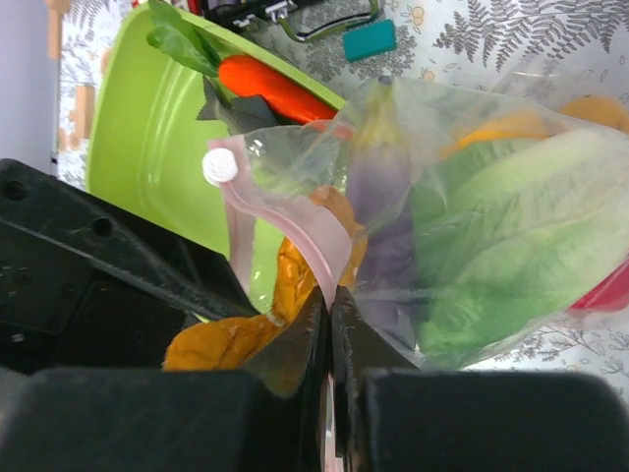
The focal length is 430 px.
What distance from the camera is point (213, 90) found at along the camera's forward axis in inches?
19.93

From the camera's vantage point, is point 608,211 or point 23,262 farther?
point 608,211

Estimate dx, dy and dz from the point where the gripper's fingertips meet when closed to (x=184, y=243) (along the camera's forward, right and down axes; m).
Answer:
(0.059, -0.068, -0.016)

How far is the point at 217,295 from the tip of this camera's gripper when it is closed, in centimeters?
5.3

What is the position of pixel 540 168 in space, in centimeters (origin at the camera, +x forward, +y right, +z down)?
(22.0, 12.0, -3.6)

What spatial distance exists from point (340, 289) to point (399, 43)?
34.5 centimetres

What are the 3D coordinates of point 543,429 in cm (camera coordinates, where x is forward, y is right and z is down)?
(3.0, 1.7, 1.4)

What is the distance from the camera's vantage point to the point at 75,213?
0.546 feet

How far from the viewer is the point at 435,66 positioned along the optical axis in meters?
0.39

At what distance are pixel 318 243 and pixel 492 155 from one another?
0.462ft

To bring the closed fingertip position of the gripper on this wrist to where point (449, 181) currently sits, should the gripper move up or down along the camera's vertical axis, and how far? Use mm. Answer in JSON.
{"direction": "up", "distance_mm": 48}

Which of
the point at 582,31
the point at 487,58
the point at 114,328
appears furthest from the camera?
the point at 487,58

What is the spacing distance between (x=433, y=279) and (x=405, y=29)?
293mm

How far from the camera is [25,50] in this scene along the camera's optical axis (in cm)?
70.5

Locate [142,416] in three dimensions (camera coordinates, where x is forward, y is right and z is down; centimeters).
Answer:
(3.2, -1.3, 1.4)

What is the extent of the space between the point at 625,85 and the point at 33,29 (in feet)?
2.71

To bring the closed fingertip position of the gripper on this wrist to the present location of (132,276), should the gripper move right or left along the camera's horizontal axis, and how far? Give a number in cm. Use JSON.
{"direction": "left", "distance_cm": 7.6}

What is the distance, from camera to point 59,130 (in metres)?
0.71

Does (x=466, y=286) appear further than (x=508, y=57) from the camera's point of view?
No

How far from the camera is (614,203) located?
0.695ft

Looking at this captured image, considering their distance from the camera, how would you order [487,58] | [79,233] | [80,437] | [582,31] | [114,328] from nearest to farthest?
[80,437] → [79,233] → [114,328] → [582,31] → [487,58]

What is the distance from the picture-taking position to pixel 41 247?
0.17 m

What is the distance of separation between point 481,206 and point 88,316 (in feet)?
0.63

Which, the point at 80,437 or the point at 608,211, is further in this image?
the point at 608,211

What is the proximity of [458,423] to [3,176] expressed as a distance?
0.18 metres

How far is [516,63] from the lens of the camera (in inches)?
14.04

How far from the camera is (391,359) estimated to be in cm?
8.2
